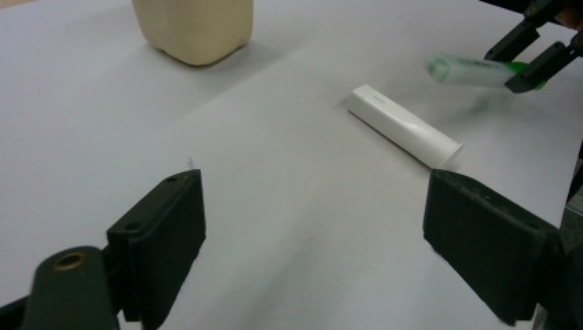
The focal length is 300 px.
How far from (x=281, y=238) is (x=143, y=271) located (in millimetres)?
113

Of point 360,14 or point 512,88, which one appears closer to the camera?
point 512,88

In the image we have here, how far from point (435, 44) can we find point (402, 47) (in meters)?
0.046

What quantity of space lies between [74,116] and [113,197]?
0.085 metres

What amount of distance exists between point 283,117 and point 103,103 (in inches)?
5.48

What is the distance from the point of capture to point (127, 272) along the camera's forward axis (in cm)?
6.6

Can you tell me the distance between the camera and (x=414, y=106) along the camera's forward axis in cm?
26.6

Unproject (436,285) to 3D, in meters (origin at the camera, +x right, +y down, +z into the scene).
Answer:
(0.080, 0.066, 0.164)

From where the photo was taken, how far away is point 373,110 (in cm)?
22.8

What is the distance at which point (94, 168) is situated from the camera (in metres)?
0.189

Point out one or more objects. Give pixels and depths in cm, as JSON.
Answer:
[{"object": "white tube", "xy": [402, 125], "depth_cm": 21.6}, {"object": "highlighter", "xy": [475, 69], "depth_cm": 21.7}]

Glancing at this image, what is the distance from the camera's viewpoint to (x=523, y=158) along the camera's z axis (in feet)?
0.777

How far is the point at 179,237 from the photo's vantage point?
0.262ft

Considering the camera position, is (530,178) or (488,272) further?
(530,178)

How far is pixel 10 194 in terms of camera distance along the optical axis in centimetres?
17.2

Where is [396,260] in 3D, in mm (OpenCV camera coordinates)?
(60, 55, 171)

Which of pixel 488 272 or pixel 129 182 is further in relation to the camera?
pixel 129 182

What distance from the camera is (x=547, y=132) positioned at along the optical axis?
26.1 cm
